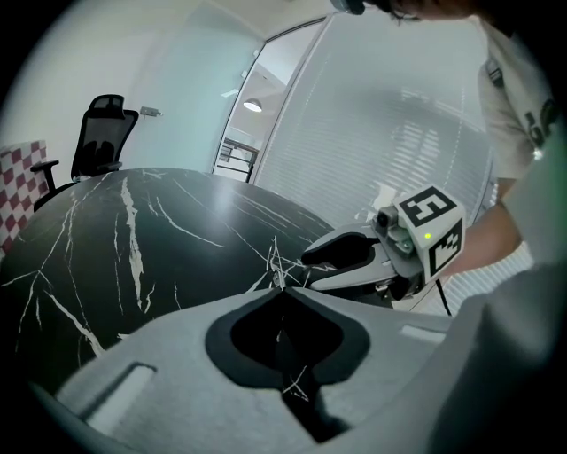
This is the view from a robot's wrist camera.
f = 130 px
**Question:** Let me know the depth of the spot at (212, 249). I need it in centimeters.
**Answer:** 17.8

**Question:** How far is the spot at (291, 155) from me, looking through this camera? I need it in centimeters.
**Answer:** 70.9

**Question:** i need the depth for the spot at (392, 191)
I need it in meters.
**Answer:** 0.429

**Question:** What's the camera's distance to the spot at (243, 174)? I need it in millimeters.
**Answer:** 2150

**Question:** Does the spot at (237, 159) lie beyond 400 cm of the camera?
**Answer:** No

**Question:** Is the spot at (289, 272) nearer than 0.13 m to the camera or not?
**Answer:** No

